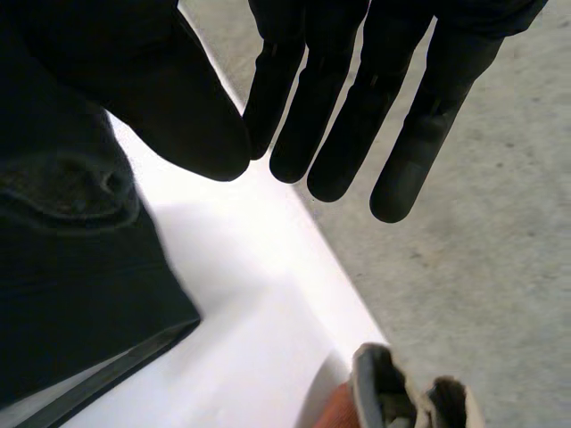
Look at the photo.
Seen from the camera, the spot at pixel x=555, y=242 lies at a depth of 18 inches.
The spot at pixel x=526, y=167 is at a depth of 18 inches.
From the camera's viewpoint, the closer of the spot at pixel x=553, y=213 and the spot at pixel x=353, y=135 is the spot at pixel x=353, y=135.
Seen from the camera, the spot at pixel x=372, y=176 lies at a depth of 21 inches.
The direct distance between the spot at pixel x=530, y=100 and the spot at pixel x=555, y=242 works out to 7 inches.
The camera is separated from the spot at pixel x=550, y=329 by 18 inches.
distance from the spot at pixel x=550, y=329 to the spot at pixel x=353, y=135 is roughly 20 inches
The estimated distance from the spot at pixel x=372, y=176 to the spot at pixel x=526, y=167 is 8 inches.
